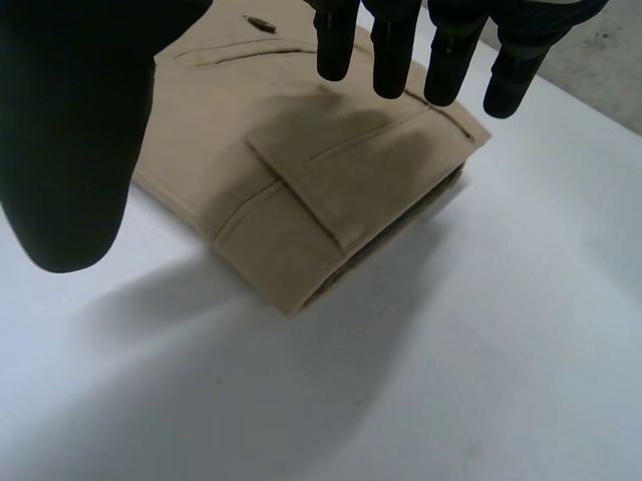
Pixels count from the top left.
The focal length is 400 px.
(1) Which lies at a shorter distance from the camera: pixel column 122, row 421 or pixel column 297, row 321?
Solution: pixel column 122, row 421
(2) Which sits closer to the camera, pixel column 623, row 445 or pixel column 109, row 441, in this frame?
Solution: pixel column 109, row 441
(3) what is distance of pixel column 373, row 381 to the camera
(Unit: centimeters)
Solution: 14.5 cm
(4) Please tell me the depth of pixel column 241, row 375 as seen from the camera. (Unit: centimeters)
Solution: 13.1 cm
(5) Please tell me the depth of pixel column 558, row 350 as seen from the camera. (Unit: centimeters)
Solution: 18.6 cm
